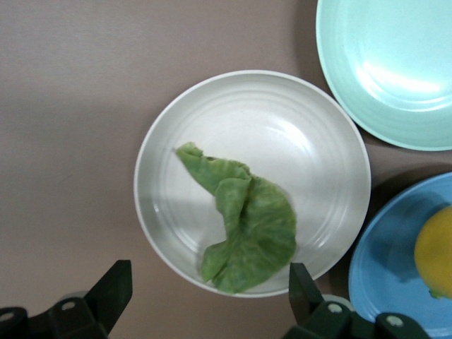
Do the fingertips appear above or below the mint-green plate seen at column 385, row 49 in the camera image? Below
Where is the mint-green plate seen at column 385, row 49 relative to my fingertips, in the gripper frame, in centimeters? Right: 13.8 cm, then up: 15.6 cm, then forward: 7.0 cm
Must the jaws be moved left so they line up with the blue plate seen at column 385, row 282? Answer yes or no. No
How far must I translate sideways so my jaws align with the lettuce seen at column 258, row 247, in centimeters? Right: 3.8 cm
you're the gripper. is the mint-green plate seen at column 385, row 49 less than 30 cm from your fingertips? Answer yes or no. Yes
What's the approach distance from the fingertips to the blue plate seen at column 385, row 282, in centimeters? 9.7 cm
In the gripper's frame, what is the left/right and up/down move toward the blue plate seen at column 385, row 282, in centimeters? Right: 16.4 cm, then down: 5.4 cm
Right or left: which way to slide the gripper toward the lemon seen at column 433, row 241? Right
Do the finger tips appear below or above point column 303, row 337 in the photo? Above
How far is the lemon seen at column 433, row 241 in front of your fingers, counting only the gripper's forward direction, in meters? 0.063 m
